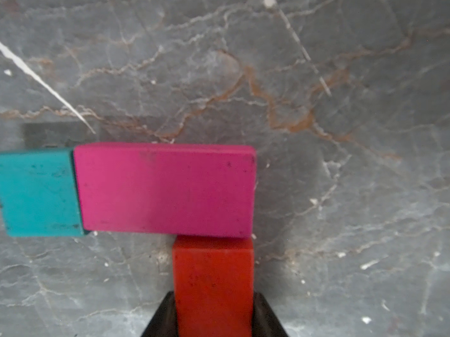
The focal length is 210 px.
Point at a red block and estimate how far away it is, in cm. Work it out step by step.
Location: (211, 261)
Endpoints: (176, 302), (252, 302)
Size in pixels = 252 − 176 = 76 px
Physical size ≈ 2.8 cm
Depth = focal length × physical size ÷ size in pixels = 210 × 2.8 ÷ 76 = 7.7 cm
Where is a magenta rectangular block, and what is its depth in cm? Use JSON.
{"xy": [152, 189], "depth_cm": 7.1}
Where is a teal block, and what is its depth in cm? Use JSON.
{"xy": [33, 176], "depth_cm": 7.4}
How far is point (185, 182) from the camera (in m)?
0.070
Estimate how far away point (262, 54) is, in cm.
7.4
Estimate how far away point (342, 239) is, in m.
0.088
